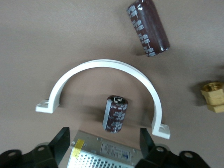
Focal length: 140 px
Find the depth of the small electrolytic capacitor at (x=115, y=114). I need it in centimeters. 18.3 cm or so.
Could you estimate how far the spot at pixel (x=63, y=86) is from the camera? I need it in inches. Its depth is about 7.9 in.
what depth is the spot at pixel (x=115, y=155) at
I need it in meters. 0.207 m or so.
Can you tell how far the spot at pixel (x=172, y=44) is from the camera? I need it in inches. Its depth is about 6.9 in.
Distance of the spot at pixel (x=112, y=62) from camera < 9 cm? no
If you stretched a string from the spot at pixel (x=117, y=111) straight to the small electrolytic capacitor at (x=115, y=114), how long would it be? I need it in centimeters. Best guess: 0.5 cm.
